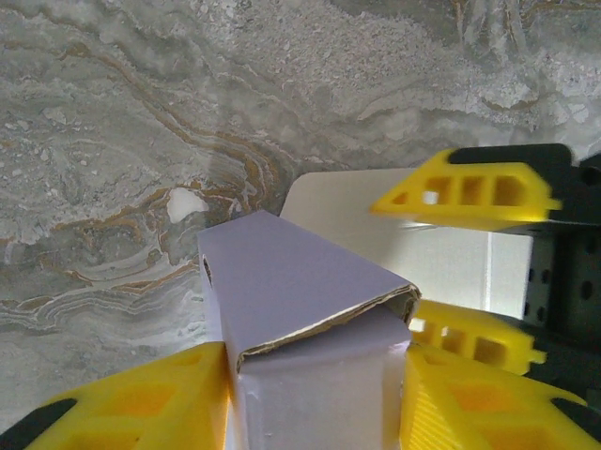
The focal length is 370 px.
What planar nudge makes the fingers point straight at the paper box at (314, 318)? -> 0 centimeters to the right, 2 centimeters up
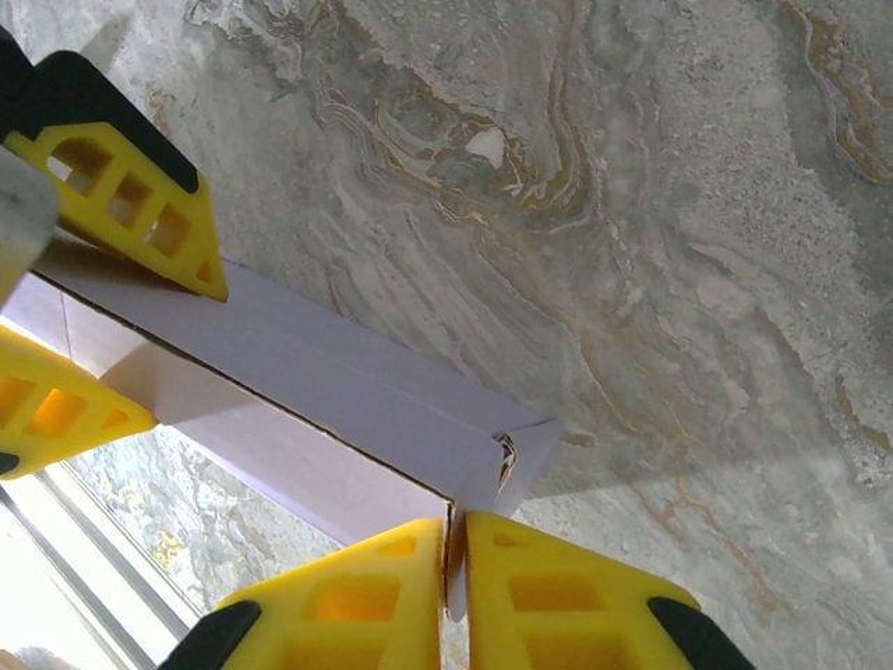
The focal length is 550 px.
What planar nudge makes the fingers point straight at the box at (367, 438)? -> 2 centimeters to the left, 0 centimeters up
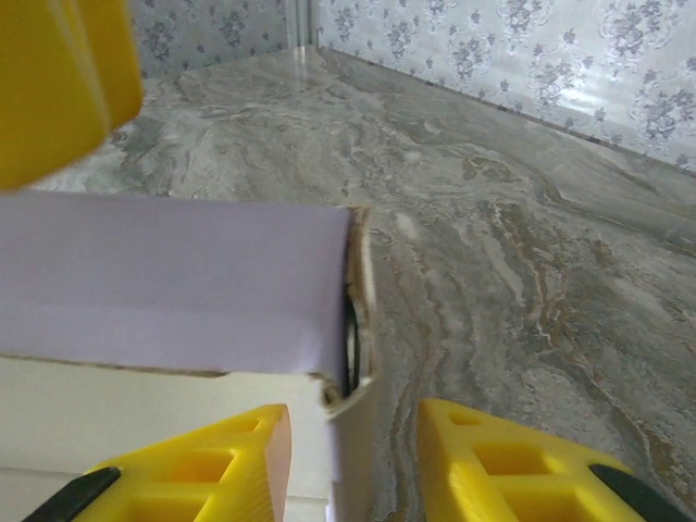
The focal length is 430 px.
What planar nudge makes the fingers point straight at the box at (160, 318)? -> 3 centimeters to the left, 4 centimeters up
